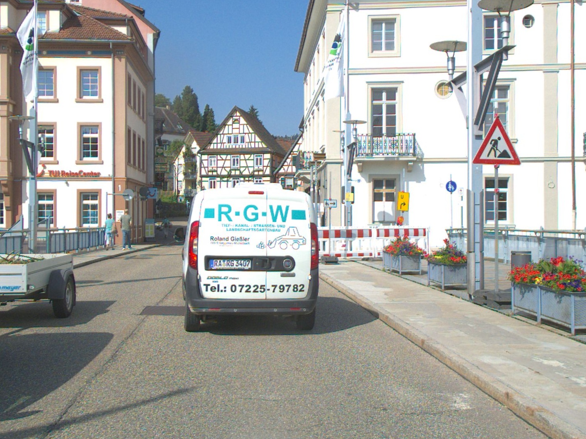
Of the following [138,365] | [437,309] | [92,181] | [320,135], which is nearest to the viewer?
[138,365]

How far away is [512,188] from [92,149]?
2544 centimetres

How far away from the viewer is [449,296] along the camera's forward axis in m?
11.9

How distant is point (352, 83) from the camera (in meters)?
27.7

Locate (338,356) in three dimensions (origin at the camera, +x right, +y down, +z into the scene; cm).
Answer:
(50, 144, 740)

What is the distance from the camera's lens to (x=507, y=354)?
22.9ft

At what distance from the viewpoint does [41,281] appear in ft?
30.0

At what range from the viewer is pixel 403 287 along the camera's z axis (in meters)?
13.5

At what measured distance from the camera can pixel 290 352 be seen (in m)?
7.61

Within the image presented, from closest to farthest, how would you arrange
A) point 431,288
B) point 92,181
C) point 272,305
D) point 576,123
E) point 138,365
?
1. point 138,365
2. point 272,305
3. point 431,288
4. point 576,123
5. point 92,181

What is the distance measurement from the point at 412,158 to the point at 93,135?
18.7 metres

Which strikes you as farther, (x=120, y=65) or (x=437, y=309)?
(x=120, y=65)

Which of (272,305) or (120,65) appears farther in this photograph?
(120,65)

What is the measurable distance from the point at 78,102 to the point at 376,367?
3293 cm

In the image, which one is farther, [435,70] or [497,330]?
[435,70]

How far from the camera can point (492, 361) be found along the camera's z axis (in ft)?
22.3

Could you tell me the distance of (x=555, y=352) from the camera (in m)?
7.12

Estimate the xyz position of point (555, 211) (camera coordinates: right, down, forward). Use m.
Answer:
(10.52, -0.31, 26.94)

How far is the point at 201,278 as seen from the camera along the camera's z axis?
8.20 m

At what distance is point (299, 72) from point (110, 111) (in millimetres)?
12717

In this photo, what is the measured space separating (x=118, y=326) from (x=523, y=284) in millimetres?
5691

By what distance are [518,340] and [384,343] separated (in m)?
1.54

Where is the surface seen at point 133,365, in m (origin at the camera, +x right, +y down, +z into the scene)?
(-1.63, 1.42, 6.78)
